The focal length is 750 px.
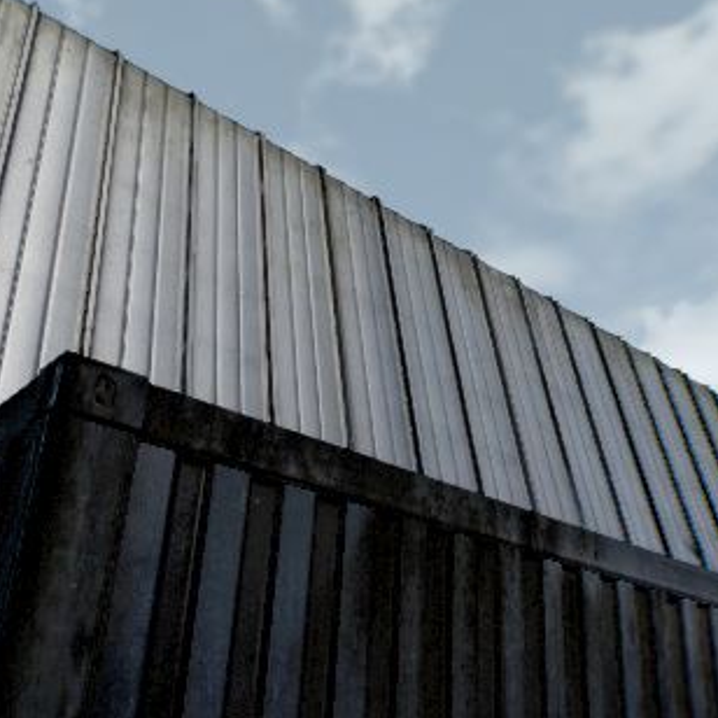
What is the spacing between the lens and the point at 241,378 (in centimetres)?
1037

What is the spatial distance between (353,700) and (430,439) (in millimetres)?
10208

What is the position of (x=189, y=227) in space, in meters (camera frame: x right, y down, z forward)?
(-2.57, -1.98, 11.04)

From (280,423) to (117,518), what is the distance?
8.37 meters

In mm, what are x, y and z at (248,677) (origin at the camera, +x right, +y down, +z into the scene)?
(-367, 1043, 2380)

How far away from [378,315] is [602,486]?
6.22m

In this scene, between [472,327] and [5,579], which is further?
[472,327]

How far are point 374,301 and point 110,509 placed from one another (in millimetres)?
11632

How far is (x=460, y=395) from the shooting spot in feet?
46.0

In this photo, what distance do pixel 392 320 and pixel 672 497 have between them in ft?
28.2

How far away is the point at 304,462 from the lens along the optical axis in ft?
9.00

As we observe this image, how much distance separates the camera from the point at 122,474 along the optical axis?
2188 millimetres

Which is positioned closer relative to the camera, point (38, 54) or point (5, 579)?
point (5, 579)

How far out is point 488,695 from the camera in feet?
10.2

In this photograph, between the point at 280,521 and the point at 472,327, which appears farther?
the point at 472,327

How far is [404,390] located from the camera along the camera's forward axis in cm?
1294

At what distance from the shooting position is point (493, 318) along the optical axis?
636 inches

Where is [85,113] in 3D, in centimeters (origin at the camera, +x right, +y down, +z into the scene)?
(-411, -367, 1078)

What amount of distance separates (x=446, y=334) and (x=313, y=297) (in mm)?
3396

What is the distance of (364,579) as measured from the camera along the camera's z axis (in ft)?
9.21

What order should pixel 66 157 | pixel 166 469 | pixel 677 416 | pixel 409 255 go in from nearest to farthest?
pixel 166 469 < pixel 66 157 < pixel 409 255 < pixel 677 416

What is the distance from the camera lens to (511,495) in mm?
13620

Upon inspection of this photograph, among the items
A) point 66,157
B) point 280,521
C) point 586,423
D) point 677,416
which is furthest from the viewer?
point 677,416
